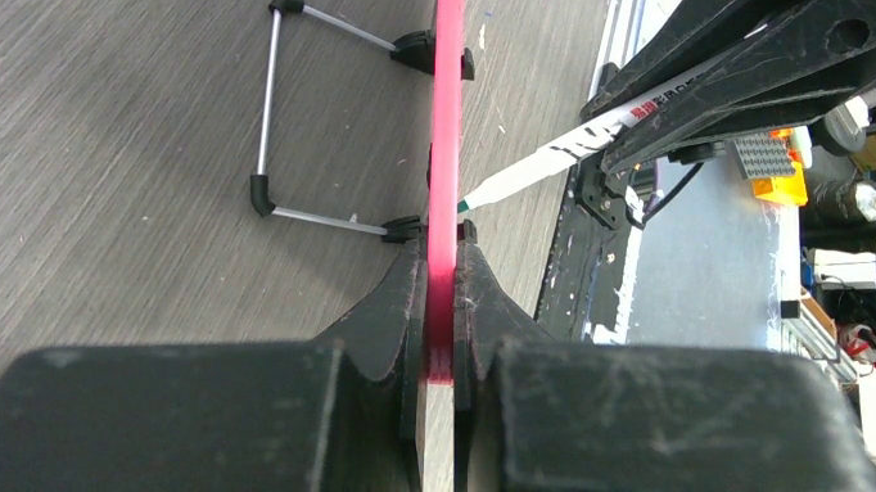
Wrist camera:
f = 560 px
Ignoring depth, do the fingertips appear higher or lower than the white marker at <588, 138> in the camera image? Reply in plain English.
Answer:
The fingertips are lower in the camera image.
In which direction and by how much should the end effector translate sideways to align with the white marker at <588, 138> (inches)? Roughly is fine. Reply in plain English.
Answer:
Seen from the wrist camera, the white marker at <588, 138> is offset from the fingertips by 2 in to the right.
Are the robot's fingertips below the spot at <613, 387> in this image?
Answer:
No.
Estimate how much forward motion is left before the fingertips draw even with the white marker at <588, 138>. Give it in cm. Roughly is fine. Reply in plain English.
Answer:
For the fingertips to be even with the white marker at <588, 138>, the arm must advance 5 cm.
